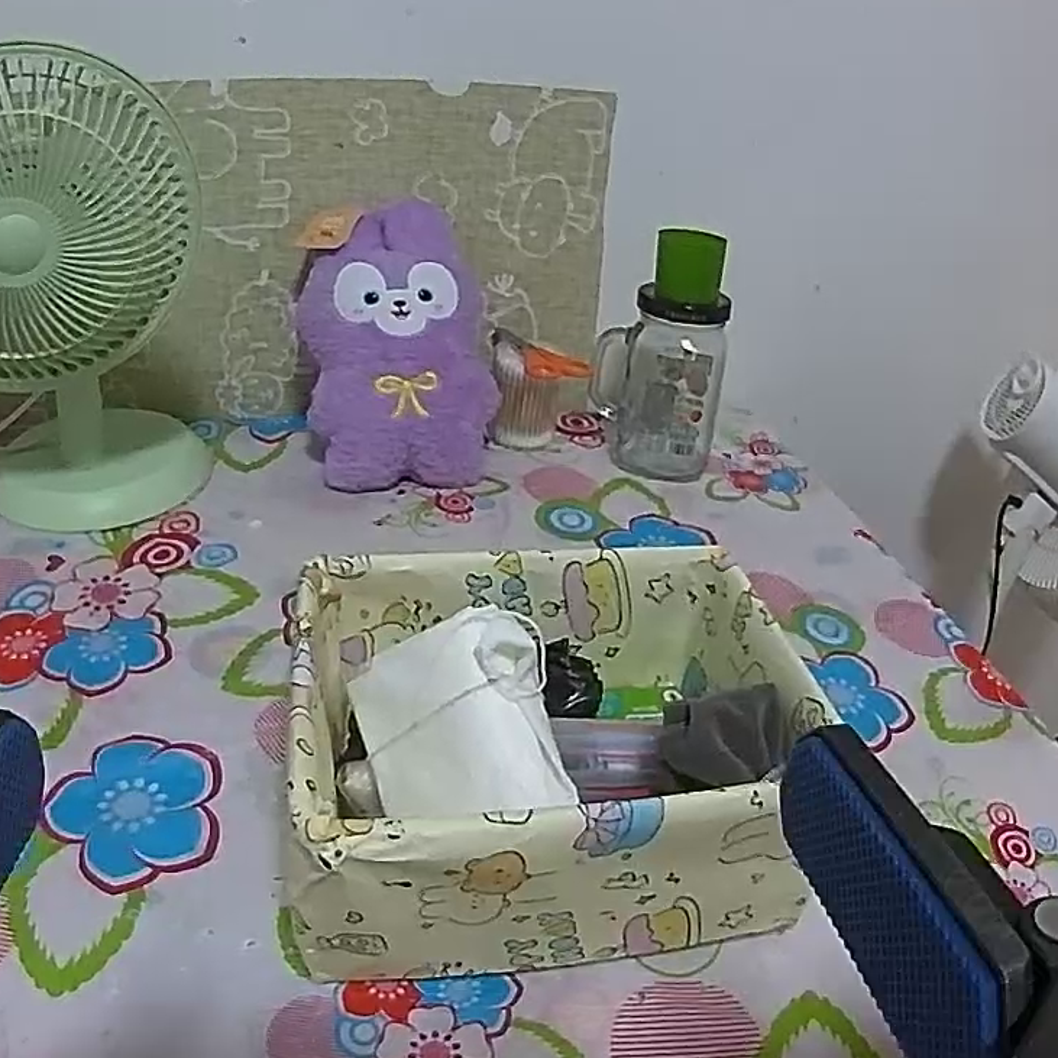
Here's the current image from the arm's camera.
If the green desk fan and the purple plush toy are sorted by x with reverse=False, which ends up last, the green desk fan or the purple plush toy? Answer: the purple plush toy
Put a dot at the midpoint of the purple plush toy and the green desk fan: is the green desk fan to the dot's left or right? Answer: left
